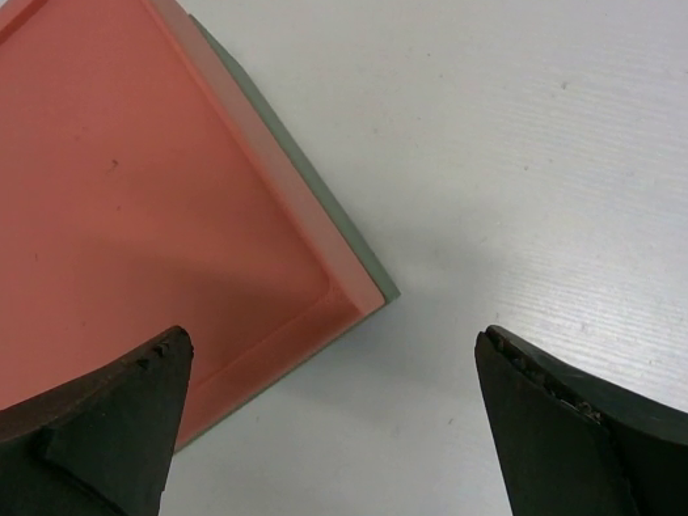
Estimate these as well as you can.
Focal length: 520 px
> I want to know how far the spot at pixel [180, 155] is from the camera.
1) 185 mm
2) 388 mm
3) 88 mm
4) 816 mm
1) 185 mm
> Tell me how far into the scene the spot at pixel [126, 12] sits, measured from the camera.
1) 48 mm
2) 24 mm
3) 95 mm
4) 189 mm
4) 189 mm
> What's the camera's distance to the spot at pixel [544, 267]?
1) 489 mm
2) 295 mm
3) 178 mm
2) 295 mm
